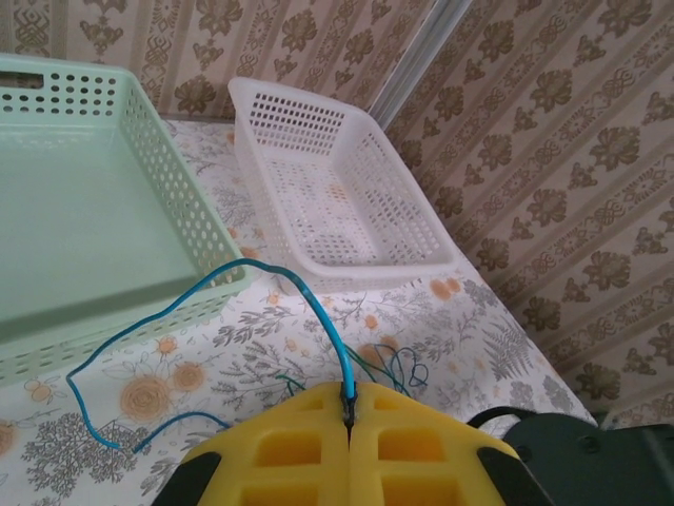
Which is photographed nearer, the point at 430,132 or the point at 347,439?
the point at 347,439

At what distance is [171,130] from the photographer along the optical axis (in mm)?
601

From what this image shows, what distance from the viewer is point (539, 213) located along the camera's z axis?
724 mm

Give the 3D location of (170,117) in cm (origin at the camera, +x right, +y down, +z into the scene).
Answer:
(-26.7, -21.3, 63.7)

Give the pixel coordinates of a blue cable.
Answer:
(316,308)

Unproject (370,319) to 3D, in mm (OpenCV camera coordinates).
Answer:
(40, 90, 557)

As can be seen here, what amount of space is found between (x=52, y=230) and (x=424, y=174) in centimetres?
68.7

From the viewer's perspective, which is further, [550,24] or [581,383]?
[581,383]

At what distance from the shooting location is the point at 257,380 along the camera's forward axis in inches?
16.71

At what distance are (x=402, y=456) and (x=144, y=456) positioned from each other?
34.0 cm

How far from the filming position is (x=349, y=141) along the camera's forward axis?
28.42 inches

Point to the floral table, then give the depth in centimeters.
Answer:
(442,327), 62.2 centimeters

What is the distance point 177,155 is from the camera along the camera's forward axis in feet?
1.49

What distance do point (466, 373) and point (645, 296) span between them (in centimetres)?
31.4

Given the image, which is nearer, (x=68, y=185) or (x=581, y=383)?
(x=68, y=185)

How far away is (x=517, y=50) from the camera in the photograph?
708 millimetres

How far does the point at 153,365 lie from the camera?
0.38 meters

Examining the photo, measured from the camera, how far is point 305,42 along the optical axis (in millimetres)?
682

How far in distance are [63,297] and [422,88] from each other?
2.463ft
